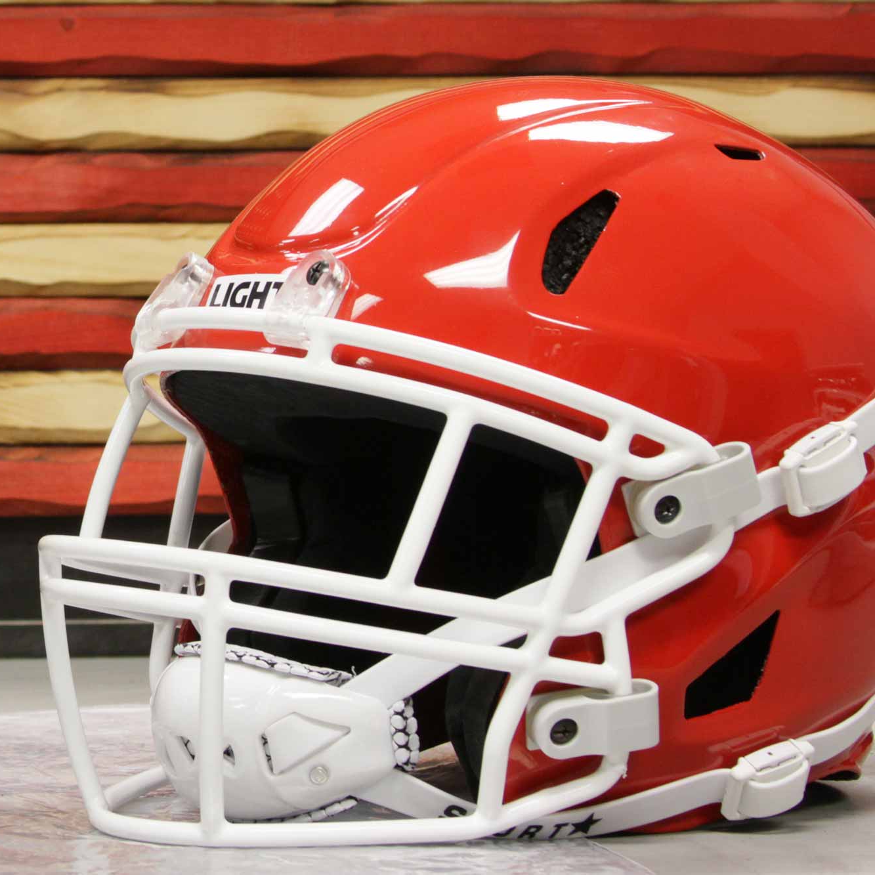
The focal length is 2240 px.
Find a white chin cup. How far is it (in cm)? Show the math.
Position in the image: (271, 738)
Opposite edges: (150, 717), (394, 757)
Size in pixels = sqrt((394 - 150)^2 + (757 - 717)^2) = 247 px
True size: about 8.3 cm
Depth = focal length * true size / size in pixels = 2240 * 8.3 / 247 = 75.3 cm
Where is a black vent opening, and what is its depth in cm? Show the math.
Position in the image: (732, 673)
Opposite edges: (688, 717), (778, 611)
Size in pixels = sqrt((778 - 688)^2 + (717 - 611)^2) = 139 px
True size: about 4.9 cm
Depth = focal length * true size / size in pixels = 2240 * 4.9 / 139 = 79.0 cm
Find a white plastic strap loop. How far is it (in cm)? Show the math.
Position in the image: (696, 494)
Opposite edges: (631, 518), (754, 473)
Size in pixels = sqrt((754 - 631)^2 + (518 - 473)^2) = 131 px
True size: about 4.3 cm
Depth = focal length * true size / size in pixels = 2240 * 4.3 / 131 = 73.5 cm
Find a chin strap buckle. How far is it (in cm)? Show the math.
Position in the image: (822, 468)
Opposite edges: (788, 511), (855, 422)
Size in pixels = sqrt((855 - 788)^2 + (511 - 422)^2) = 111 px
True size: about 3.8 cm
Depth = focal length * true size / size in pixels = 2240 * 3.8 / 111 = 76.7 cm
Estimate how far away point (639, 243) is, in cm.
75.7
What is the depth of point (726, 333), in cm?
75.5
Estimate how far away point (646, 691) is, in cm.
74.7
